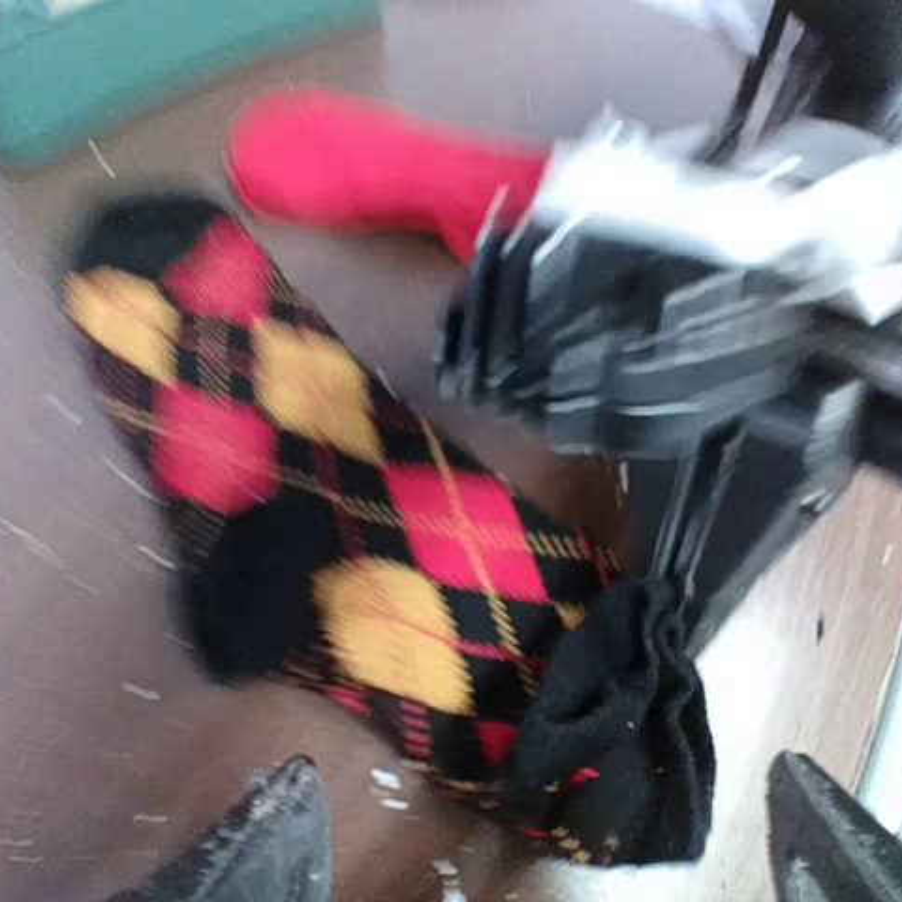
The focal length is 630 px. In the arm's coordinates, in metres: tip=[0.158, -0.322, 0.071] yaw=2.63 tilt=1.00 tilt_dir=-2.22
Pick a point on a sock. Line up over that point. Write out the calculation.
Sock: at (363, 568)
Spot straight below the gripper: (503, 799)
Offset right in the picture ≈ -0.040 m
Offset up in the picture ≈ 0.058 m
Picture right, in the arm's axes = (cos(yaw), sin(yaw)) = (cos(2.63), sin(2.63)) = (-0.872, 0.490)
Picture up, in the arm's axes = (-sin(yaw), cos(yaw)) = (-0.490, -0.872)
Move = offset right × picture right + offset up × picture up = -0.040 × (-0.872, 0.490) + 0.058 × (-0.490, -0.872) = (0.006, -0.070) m
Target = tip + move = (0.158, -0.322) + (0.006, -0.070) = (0.164, -0.392) m
Distance to move = √(0.006² + (-0.070)²) = 0.070 m
Lined up before moving (within 0.02 m)? 0.070 ≥ 0.02, so no
